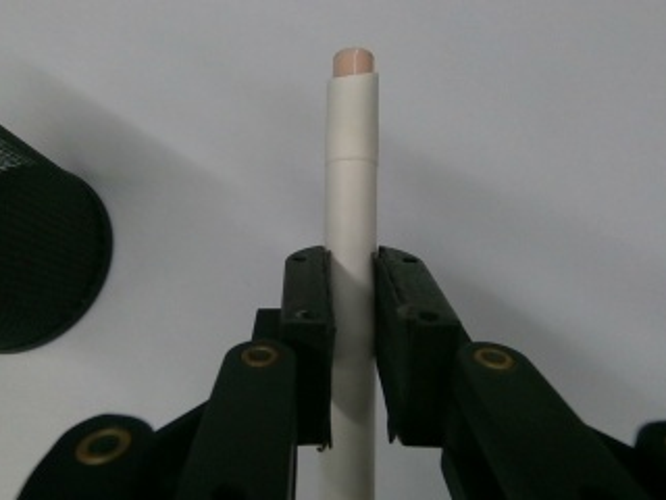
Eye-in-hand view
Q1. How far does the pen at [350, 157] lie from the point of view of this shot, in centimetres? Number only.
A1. 9.5

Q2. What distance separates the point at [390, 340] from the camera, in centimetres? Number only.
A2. 8.4

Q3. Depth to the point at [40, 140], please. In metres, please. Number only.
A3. 0.203

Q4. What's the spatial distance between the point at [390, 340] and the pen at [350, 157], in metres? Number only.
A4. 0.038

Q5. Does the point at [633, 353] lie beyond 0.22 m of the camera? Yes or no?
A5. no

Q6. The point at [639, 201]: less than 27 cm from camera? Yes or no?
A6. yes

